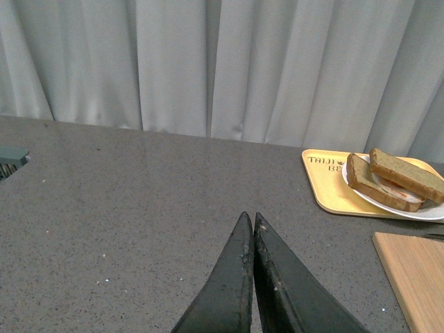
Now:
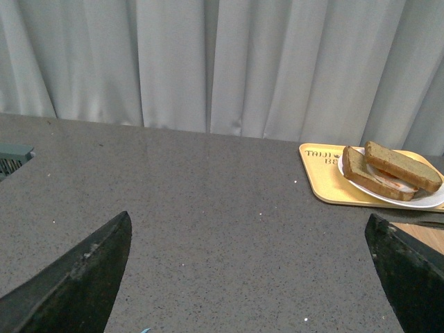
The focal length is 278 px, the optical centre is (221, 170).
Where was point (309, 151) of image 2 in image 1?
[311, 157]
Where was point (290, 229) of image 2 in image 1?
[293, 241]
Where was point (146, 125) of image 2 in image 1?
[145, 129]
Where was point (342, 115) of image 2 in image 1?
[346, 121]
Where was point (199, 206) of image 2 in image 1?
[198, 215]
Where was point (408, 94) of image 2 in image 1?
[414, 99]
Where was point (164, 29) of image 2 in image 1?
[164, 31]
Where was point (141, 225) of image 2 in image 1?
[138, 235]
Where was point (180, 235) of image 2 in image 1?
[178, 247]
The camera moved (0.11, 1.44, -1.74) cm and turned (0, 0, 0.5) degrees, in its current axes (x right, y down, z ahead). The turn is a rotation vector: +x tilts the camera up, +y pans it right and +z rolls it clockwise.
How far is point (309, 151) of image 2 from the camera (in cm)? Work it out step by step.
Same point in image 1: (311, 157)
Lens distortion: small
Without the rotation = (311, 157) rotated by (0, 0, -0.5) degrees = (311, 156)
Parallax in y = 156 - 151 = 5 px, too small to triangulate
Depth ≈ 68.7 cm
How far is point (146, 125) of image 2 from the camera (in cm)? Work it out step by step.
Same point in image 1: (145, 129)
Lens distortion: small
Without the rotation = (145, 129) rotated by (0, 0, -0.5) degrees = (145, 130)
Parallax in y = 130 - 125 = 5 px, too small to triangulate
Depth ≈ 76.5 cm
